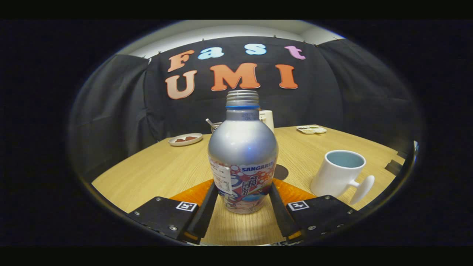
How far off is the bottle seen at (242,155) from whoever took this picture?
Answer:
From the viewpoint of this photo, the bottle seen at (242,155) is 8.6 centimeters away.
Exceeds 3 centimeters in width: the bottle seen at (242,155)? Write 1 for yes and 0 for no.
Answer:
1
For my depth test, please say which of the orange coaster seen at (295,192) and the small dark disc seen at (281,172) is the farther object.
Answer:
Depth comparison of the orange coaster seen at (295,192) and the small dark disc seen at (281,172): the farther is the small dark disc.
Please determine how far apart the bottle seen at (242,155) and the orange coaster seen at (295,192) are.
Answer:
The distance of the bottle seen at (242,155) from the orange coaster seen at (295,192) is about 6.9 centimeters.
